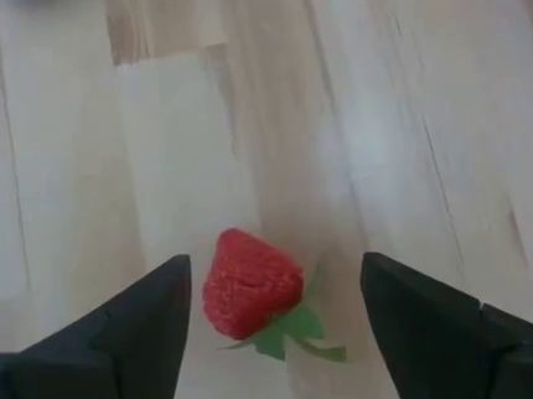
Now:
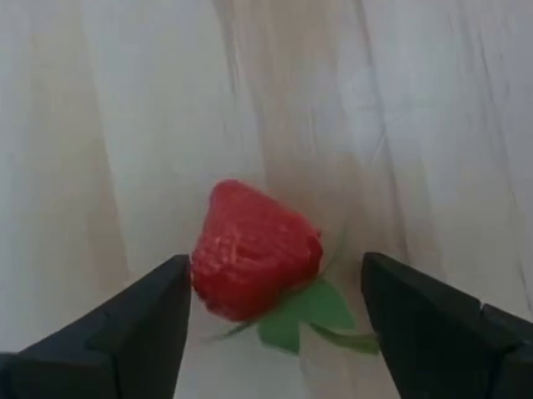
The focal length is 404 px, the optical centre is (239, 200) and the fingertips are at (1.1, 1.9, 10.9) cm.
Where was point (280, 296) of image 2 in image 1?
[271, 317]
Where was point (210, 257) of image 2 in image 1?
[217, 287]
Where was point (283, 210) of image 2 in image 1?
[273, 251]
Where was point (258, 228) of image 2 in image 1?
[254, 265]
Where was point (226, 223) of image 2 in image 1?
[229, 261]
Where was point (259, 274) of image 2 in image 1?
[255, 300]
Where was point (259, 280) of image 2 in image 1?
[255, 304]
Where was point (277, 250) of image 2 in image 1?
[268, 281]
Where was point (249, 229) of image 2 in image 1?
[247, 266]
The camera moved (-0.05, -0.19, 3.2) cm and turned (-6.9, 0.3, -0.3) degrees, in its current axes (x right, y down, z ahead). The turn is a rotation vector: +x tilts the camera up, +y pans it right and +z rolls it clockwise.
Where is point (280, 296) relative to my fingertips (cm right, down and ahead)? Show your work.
In image 1: (271, 317)
Lens distortion: small
With the camera's turn undone = (271, 317) rotated by (6.9, -0.3, 0.3) degrees = (268, 266)
Parallax in y = 266 - 296 = -30 px
Pixels from centre = 266 - 200 = 66 px
Depth = (focal length * move down - pixels from centre * move ahead) / parallax = (404 * (-0.19) - 66 * 3.2) / (-30) = (-76.76 - 211.2) / (-30) = -287.96 / (-30) = 9.6 cm
Right of the camera = (x - centre x) * depth / focal length = (280 - 239) * 9.6 / 404 = 1.0 cm
Down from the camera = (y - centre y) * depth / focal length = (296 - 200) * 9.6 / 404 = 2.3 cm
From the fingertips = (right, down, depth) - fingertips = (1.0, 2.3, 9.6) - (1.1, 1.9, 10.9) = (-0.1, 0.4, -1.3) cm
Would the fingertips close on that exact spot? yes
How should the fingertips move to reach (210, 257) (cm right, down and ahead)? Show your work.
In image 1: (217, 287)
Lens distortion: small
With the camera's turn undone = (217, 287) rotated by (6.9, -0.3, 0.3) degrees = (215, 237)
Parallax in y = 237 - 257 = -20 px
Pixels from centre = 237 - 200 = 37 px
Depth = (focal length * move down - pixels from centre * move ahead) / parallax = (404 * (-0.19) - 37 * 3.2) / (-20) = (-76.76 - 118.4) / (-20) = -195.16 / (-20) = 9.8 cm
Right of the camera = (x - centre x) * depth / focal length = (210 - 239) * 9.8 / 404 = -0.7 cm
Down from the camera = (y - centre y) * depth / focal length = (257 - 200) * 9.8 / 404 = 1.4 cm
From the fingertips = (right, down, depth) - fingertips = (-0.7, 1.4, 9.8) - (1.1, 1.9, 10.9) = (-1.8, -0.5, -1.1) cm
Would the fingertips close on that exact spot? yes
